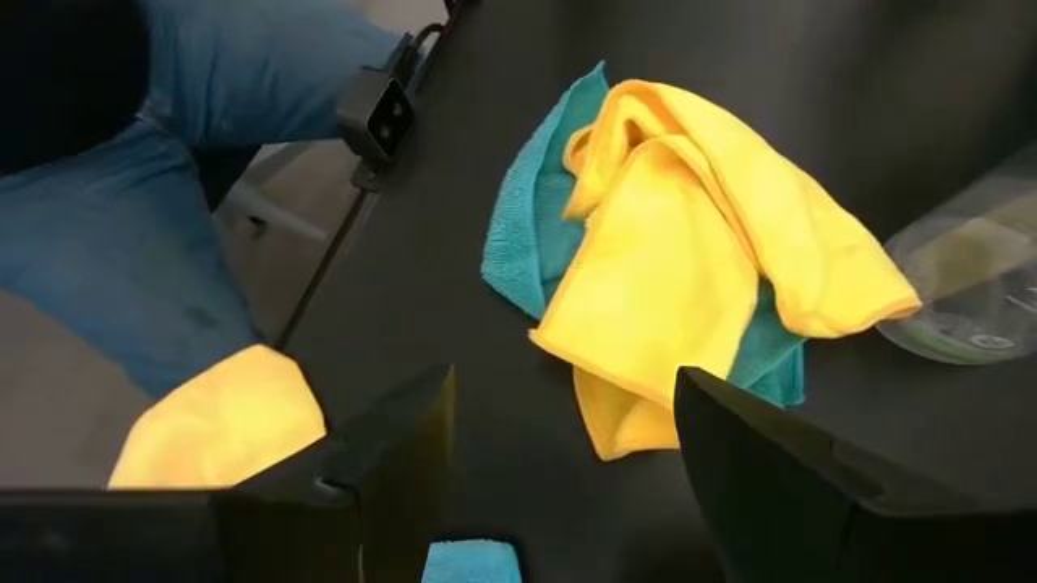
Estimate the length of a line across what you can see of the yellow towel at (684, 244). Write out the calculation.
True size: about 17.9 cm
Opposite edges: (531, 332), (805, 175)
Size in the image = sqrt((805 - 531)^2 + (332 - 175)^2) = 316 px
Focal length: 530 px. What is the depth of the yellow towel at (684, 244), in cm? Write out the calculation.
Depth = focal length * true size / size in the image = 530 * 17.9 / 316 = 30.0 cm
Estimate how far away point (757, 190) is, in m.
0.282
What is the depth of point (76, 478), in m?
1.159
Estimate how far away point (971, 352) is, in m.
0.273
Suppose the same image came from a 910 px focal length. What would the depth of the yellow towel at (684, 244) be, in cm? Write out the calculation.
Depth = focal length * true size / size in the image = 910 * 17.9 / 316 = 51.5 cm
